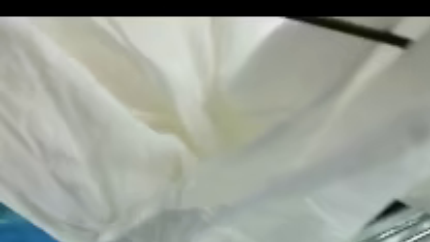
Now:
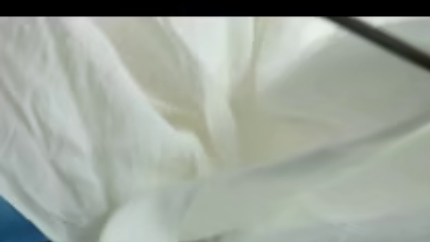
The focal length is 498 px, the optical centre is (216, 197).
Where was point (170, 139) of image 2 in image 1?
[153, 141]
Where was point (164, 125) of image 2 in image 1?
[145, 129]
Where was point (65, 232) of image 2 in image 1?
[74, 235]
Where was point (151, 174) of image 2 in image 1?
[141, 175]
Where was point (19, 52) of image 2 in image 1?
[13, 84]
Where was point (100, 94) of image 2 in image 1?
[85, 109]
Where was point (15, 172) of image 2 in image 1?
[22, 188]
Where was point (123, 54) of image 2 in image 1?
[101, 74]
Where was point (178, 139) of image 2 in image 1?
[160, 140]
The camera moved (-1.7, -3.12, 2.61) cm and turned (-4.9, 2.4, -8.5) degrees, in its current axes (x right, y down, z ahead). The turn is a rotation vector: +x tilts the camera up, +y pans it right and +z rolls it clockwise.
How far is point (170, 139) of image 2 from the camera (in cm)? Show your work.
Same point in image 1: (153, 141)
Lens distortion: small
With the camera's turn undone = (153, 141) rotated by (4.9, -2.4, 8.5) degrees = (143, 87)
Disparity in y = 87 - 139 = -52 px
Pixels from centre = 87 - 197 = -110 px
Depth = (focal length * move down - pixels from centre * move ahead) / disparity = (498 * (-3.12) - (-110) * 2.61) / (-52) = (-1553.76 - (-287.1)) / (-52) = -1266.66 / (-52) = 24.4 cm
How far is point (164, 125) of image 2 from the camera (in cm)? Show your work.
Same point in image 1: (145, 129)
Lens distortion: small
With the camera's turn undone = (145, 129) rotated by (4.9, -2.4, 8.5) degrees = (137, 73)
Disparity in y = 73 - 125 = -52 px
Pixels from centre = 73 - 197 = -124 px
Depth = (focal length * move down - pixels from centre * move ahead) / disparity = (498 * (-3.12) - (-124) * 2.61) / (-52) = (-1553.76 - (-323.64)) / (-52) = -1230.12 / (-52) = 23.7 cm
